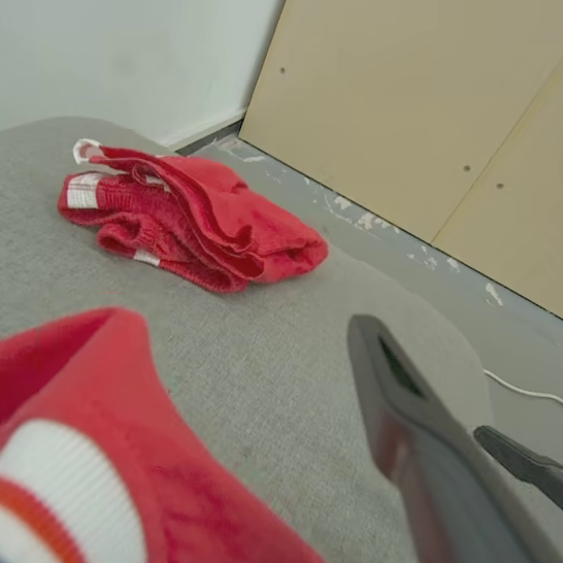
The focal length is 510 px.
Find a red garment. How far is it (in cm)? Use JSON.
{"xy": [180, 216], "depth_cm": 35.0}
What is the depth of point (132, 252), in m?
0.36
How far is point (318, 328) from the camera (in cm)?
38.0
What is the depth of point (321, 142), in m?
1.33
